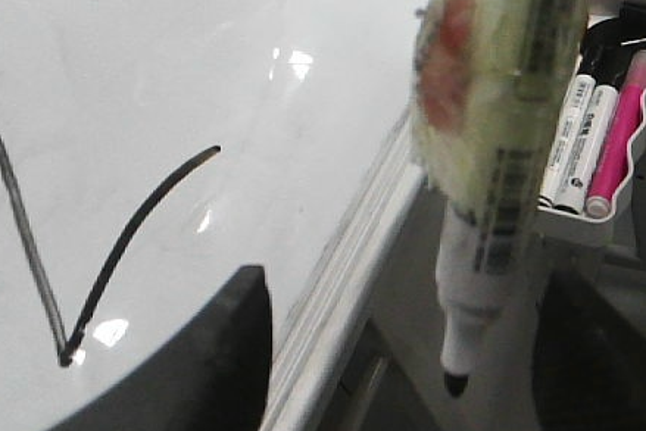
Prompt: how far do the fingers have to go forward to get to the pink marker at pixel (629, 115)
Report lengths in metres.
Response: 0.326 m

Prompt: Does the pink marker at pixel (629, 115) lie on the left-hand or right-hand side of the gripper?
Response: right

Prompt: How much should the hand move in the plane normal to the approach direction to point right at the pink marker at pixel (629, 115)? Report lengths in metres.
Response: right 0.145 m, down 0.090 m

